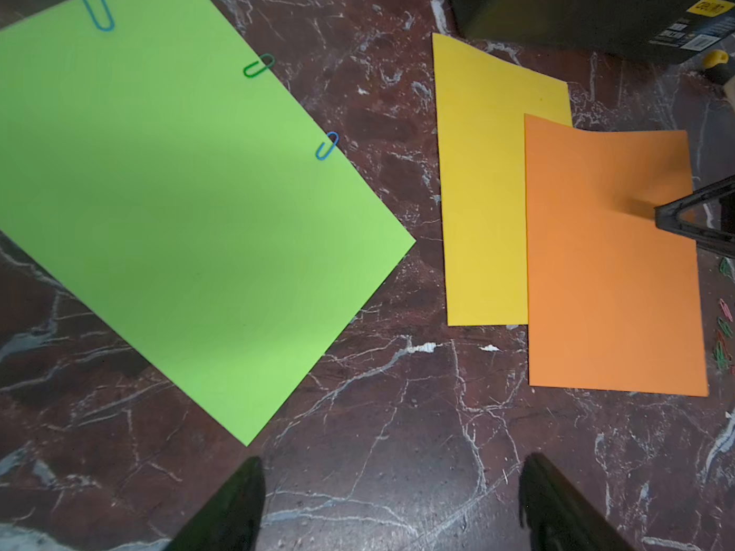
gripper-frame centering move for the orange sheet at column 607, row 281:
right 18.6 cm; down 6.1 cm
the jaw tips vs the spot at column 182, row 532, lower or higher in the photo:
higher
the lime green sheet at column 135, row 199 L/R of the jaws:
left
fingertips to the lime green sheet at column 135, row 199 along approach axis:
11.0 cm
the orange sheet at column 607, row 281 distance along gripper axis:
20.8 cm
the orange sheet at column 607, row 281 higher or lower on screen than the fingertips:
higher
